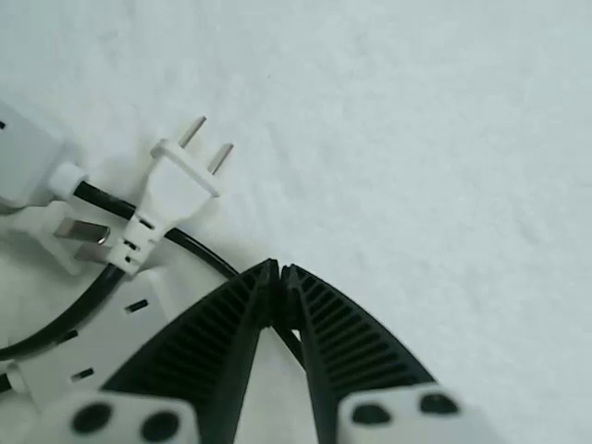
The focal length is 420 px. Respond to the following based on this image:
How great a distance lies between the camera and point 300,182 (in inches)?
5.59

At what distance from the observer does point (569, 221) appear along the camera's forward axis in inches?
5.80

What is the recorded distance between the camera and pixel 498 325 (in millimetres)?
145

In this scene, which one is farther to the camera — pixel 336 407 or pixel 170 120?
pixel 170 120

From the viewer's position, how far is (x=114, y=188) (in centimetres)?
13.8

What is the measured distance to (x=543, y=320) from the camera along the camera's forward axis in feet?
0.480

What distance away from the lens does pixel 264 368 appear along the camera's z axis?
0.460 ft

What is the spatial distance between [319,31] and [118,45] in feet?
0.220

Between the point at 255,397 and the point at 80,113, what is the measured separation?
0.363 feet

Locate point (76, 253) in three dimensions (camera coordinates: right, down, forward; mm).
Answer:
(-69, 9, 127)

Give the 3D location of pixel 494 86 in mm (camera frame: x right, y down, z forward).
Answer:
(67, -48, 146)

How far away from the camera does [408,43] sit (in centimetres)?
14.5

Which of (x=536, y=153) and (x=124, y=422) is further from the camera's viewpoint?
(x=536, y=153)

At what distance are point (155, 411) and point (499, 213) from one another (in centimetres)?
12.5

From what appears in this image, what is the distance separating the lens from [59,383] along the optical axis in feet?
0.401

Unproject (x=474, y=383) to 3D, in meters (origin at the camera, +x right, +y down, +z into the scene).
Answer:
(0.059, 0.055, 0.144)

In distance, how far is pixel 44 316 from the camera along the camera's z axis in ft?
0.446

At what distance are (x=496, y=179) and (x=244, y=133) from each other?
89 millimetres

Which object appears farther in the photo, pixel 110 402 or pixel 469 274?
pixel 469 274

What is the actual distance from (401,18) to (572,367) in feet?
0.444

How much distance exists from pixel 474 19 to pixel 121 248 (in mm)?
138
